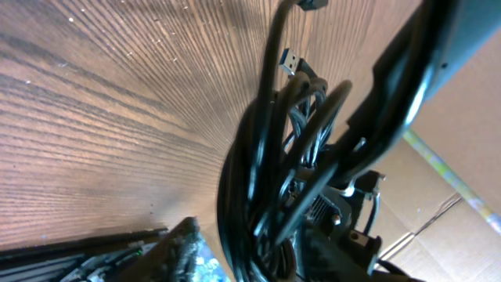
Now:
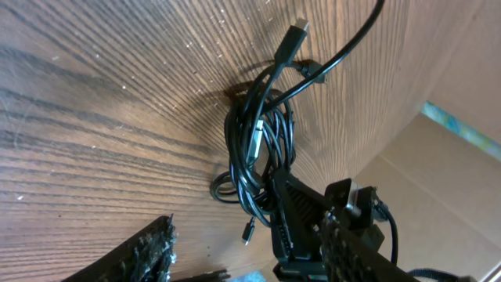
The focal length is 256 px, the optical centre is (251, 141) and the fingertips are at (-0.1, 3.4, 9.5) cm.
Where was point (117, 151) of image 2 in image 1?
[58, 92]
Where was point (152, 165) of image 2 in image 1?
[98, 113]
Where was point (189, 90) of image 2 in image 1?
[147, 38]
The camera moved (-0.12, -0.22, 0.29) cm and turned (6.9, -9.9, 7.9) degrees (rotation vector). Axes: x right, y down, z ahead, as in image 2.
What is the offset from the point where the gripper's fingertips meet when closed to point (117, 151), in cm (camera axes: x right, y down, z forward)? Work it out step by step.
Same point in image 1: (58, 92)
Lens distortion: small
Without the rotation = (58, 92) rotated by (-6.9, 9.9, -7.9) degrees = (119, 148)
Disparity in y = 148 - 151 = -3 px, too small to triangulate
Estimated depth ~ 16.0 cm
Right of the camera = (x - centre x) * depth / focal length = (117 - 251) * 16.0 / 256 = -8.4 cm
Down from the camera = (y - centre y) * depth / focal length = (151 - 141) * 16.0 / 256 = 0.6 cm
Offset = (right, down, depth) - fingertips = (-8.4, 0.6, 16.0) - (-0.1, 3.4, 9.5) = (-8.3, -2.8, 6.5) cm
Would the fingertips close on that exact spot? no
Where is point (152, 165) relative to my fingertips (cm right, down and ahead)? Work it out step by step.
Same point in image 1: (98, 113)
Lens distortion: small
Without the rotation = (98, 113) rotated by (-6.9, 9.9, -7.9) degrees = (153, 162)
Disparity in y = 162 - 165 = -3 px, too small to triangulate
Estimated depth ~ 18.9 cm
Right of the camera = (x - centre x) * depth / focal length = (152 - 251) * 18.9 / 256 = -7.3 cm
Down from the camera = (y - centre y) * depth / focal length = (165 - 141) * 18.9 / 256 = 1.8 cm
Offset = (right, down, depth) - fingertips = (-7.3, 1.8, 18.9) - (-0.1, 3.4, 9.5) = (-7.2, -1.6, 9.4) cm
Would the fingertips close on that exact spot? no
